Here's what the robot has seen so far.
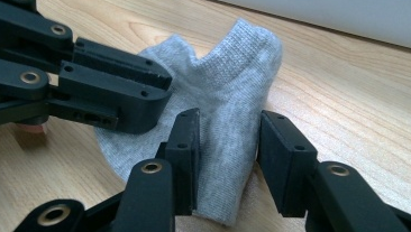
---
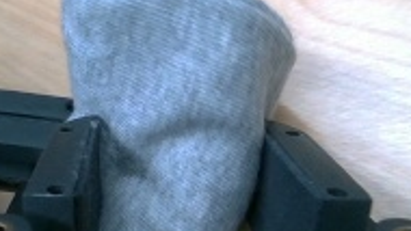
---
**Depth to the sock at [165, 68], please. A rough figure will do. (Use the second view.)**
3 inches.

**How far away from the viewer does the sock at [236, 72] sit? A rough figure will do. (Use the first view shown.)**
4 inches.

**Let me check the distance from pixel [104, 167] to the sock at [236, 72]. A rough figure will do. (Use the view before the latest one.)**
3 inches.

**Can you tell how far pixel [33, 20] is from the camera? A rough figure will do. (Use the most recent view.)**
8 inches.

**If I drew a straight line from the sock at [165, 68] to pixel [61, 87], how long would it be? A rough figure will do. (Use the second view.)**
4 inches.

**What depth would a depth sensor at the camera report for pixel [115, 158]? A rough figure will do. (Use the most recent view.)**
3 inches.

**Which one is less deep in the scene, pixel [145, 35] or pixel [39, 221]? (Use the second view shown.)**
Pixel [39, 221].

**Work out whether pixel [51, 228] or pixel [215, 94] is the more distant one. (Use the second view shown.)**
Pixel [215, 94].

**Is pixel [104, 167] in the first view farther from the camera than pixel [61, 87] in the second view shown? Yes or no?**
No.

